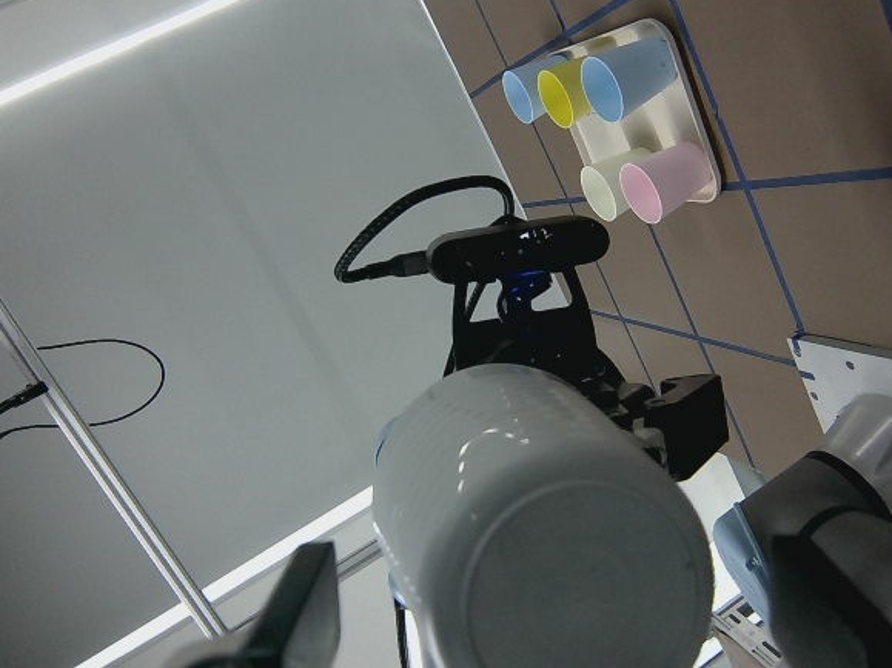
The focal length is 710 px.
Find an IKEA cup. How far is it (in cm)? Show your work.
Position in the image: (666, 179)
Edge pixels: (627, 200), (708, 160)
Apparent size = sqrt((708 - 627)**2 + (200 - 160)**2) = 90 px
Actual size ~ 10.1 cm
Depth = focal length * actual size / apparent size = 710 * 10.1 / 90 = 79.7 cm
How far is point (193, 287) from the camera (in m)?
1.59
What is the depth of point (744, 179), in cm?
77.7
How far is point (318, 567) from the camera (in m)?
0.13
